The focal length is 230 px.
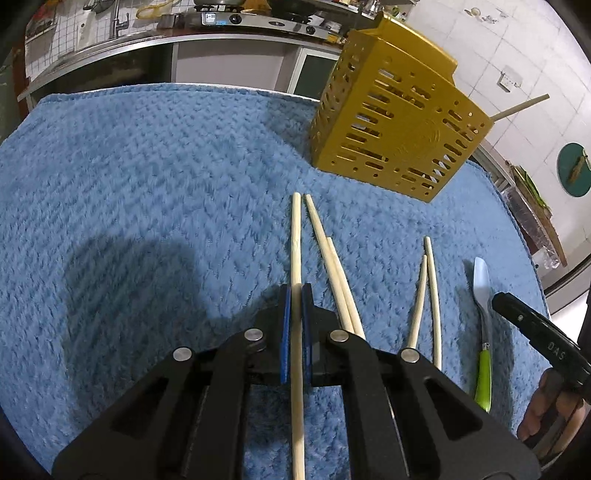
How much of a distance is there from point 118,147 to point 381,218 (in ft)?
0.820

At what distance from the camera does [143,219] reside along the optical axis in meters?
0.125

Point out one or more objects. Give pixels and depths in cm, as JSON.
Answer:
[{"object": "blue towel", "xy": [148, 185], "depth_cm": 14.0}, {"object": "yellow caddy", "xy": [392, 133], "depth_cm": 16.9}]

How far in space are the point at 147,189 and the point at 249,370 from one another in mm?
140

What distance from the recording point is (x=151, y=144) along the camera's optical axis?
16.3cm

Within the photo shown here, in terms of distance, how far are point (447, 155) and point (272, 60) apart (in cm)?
106.1

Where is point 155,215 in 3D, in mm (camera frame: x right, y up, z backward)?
(-92, 13, -130)

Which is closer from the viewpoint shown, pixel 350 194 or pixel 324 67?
pixel 350 194

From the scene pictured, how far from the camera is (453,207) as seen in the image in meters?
0.261

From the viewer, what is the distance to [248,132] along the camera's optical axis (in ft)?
0.676

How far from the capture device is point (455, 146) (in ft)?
0.562

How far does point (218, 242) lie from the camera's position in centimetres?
13.4

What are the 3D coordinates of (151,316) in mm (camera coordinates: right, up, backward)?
(-76, -43, -97)

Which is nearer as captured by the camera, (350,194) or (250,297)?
(250,297)

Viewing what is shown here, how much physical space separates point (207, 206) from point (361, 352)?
0.127 metres

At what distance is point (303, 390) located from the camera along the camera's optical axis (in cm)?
10.1

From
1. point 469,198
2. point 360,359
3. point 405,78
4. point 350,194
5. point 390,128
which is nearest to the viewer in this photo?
point 360,359

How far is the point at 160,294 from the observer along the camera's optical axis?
0.106m
